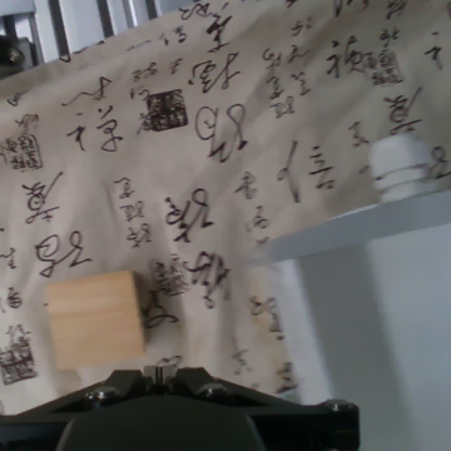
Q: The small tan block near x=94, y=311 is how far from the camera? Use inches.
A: 15.2 inches
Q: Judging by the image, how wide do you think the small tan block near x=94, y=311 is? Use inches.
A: 2.4 inches
